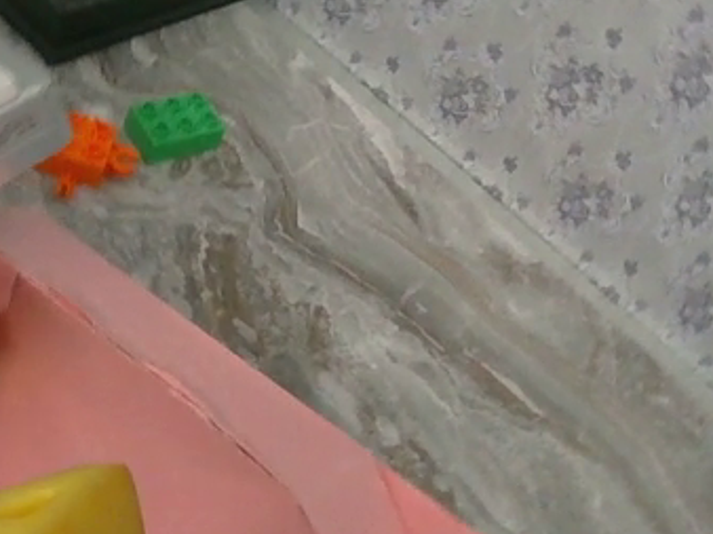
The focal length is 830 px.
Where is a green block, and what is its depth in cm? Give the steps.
Pixel: (171, 127)
Endpoints: (129, 137), (220, 118)
Apparent size = √((220 − 129)² + (137 − 118)²) = 93 px
Physical size ≈ 5.3 cm
Depth = focal length × physical size / apparent size = 830 × 5.3 / 93 = 47.3 cm
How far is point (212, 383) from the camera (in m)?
0.22
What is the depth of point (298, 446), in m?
0.21
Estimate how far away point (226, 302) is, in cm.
44.8
